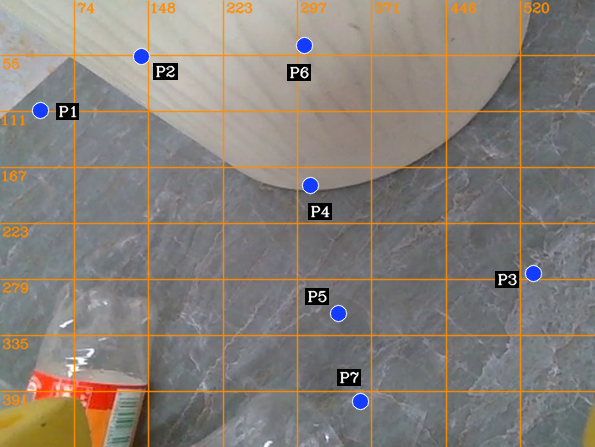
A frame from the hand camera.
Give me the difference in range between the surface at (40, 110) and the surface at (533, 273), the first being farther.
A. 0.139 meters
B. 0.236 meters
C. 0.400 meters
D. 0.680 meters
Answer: B. 0.236 meters
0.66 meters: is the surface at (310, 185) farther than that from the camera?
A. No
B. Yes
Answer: A. No
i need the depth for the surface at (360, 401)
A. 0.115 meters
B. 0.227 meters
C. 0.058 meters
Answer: B. 0.227 meters
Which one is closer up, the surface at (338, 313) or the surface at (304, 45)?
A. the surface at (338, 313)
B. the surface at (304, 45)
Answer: B. the surface at (304, 45)
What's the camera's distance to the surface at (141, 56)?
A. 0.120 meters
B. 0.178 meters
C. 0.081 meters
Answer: B. 0.178 meters
